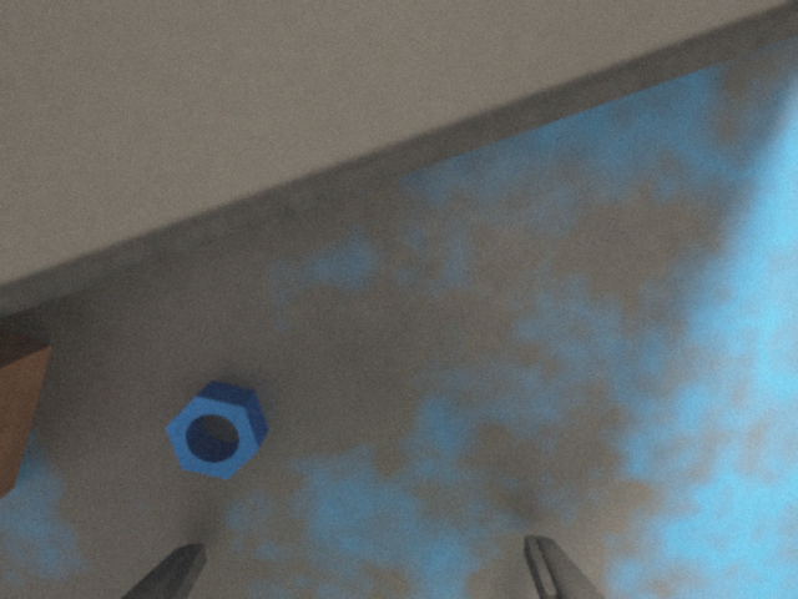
Input: In your own frame, how far and which ways do you need to move to touch pixel (757, 325)?
(1) 8.3 cm to the left, 5.0 cm down, 0.5 cm forward (2) 8.3 cm to the right, 5.0 cm up, 0.5 cm forward (3) 8.3 cm to the left, 5.0 cm up, 0.5 cm forward (4) 8.3 cm to the right, 5.0 cm down, 0.5 cm forward
Output: 2
Input: How much lateral travel brings the tool tip in line with the nut near (210, 448)?
(1) 3.2 cm to the left (2) 3.2 cm to the right
Output: 1
Input: How far do I need to slide sideways to line up with pixel (745, 527)?
(1) 8.8 cm to the right (2) 8.8 cm to the left
Output: 1
Input: How far is pixel (796, 66) from my fingertips?
(1) 22.7 cm (2) 7.5 cm (3) 13.0 cm
Output: 3
Input: Find the distance between the nut near (210, 448) and the camera.
(1) 6.6 cm (2) 10.0 cm (3) 2.9 cm (4) 4.3 cm
Output: 2
